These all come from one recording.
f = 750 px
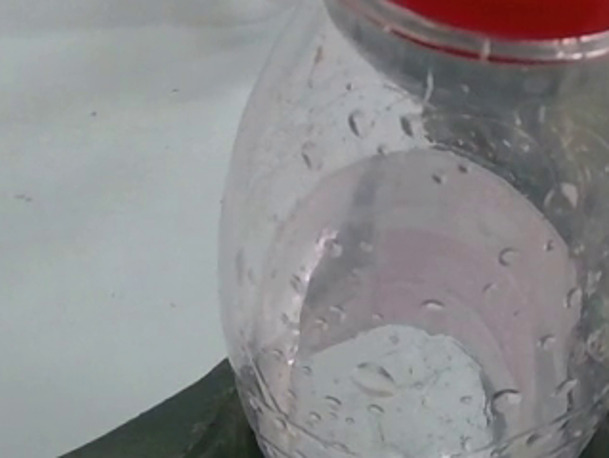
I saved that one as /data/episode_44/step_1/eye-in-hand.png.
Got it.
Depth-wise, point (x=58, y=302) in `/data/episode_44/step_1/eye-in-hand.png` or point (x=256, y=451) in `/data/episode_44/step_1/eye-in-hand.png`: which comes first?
point (x=256, y=451) in `/data/episode_44/step_1/eye-in-hand.png`
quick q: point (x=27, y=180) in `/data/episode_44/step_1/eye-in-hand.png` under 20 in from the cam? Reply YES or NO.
YES
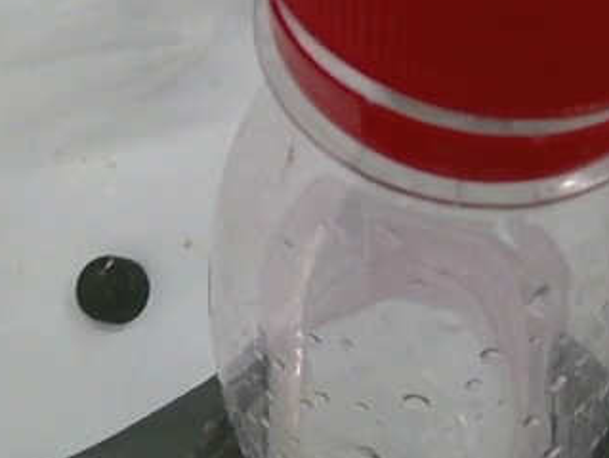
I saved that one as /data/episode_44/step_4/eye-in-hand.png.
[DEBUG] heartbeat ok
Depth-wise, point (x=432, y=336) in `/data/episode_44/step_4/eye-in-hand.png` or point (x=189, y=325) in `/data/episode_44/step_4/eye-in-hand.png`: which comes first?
point (x=432, y=336) in `/data/episode_44/step_4/eye-in-hand.png`
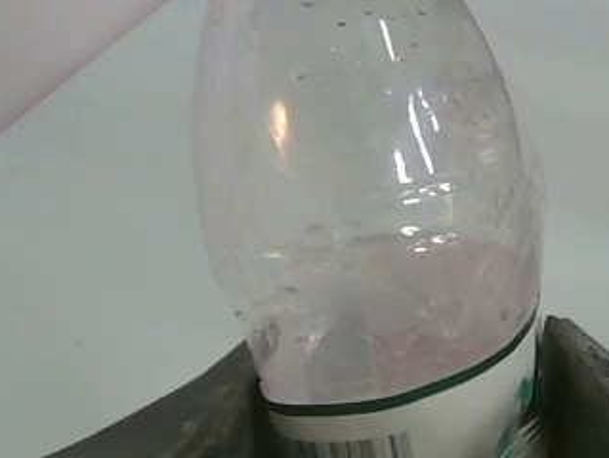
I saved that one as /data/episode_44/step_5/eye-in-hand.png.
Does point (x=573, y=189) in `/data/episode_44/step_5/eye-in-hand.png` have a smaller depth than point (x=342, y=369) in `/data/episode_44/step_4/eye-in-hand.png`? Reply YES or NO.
NO
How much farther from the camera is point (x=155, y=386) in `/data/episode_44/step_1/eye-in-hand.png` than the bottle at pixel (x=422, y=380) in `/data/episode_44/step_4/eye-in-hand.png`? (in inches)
9
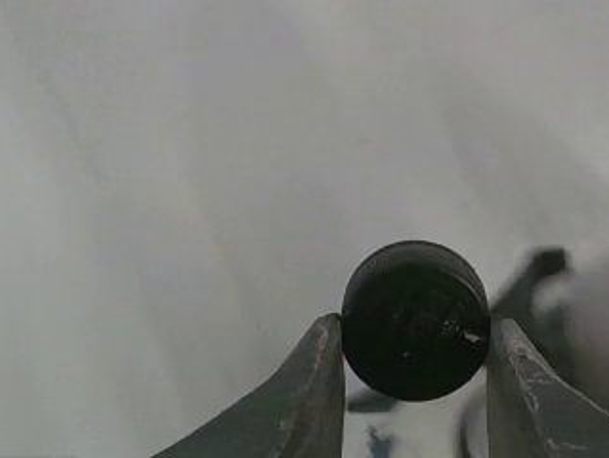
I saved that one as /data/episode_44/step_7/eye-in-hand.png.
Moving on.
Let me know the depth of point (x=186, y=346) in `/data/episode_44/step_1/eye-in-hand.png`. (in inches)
12
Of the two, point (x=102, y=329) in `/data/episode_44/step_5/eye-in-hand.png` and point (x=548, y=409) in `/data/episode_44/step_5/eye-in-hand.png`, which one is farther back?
point (x=102, y=329) in `/data/episode_44/step_5/eye-in-hand.png`
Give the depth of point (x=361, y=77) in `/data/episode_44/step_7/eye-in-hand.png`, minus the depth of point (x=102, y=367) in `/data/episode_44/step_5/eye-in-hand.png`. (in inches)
-3
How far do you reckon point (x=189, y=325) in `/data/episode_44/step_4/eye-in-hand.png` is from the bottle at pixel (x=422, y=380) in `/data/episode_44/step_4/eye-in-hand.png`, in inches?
10
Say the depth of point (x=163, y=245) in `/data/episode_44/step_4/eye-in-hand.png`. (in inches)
14
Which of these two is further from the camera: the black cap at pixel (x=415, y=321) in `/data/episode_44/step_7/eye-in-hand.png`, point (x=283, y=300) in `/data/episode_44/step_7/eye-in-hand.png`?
point (x=283, y=300) in `/data/episode_44/step_7/eye-in-hand.png`
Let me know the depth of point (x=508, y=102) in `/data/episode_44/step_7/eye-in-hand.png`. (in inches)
17
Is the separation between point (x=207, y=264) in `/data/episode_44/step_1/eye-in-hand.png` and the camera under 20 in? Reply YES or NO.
YES
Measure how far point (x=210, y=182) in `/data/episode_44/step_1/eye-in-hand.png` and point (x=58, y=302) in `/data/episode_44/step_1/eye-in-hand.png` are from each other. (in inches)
3
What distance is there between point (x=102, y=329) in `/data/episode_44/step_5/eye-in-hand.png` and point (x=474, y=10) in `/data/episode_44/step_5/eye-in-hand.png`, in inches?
16
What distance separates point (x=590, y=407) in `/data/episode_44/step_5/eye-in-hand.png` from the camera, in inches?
4
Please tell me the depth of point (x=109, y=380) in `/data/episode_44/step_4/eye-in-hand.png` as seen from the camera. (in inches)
14
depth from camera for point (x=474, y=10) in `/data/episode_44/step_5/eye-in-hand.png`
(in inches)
26
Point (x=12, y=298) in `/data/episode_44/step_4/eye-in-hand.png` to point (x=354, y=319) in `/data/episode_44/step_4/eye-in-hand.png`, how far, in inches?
12
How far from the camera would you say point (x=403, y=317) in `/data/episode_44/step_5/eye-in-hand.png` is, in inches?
4
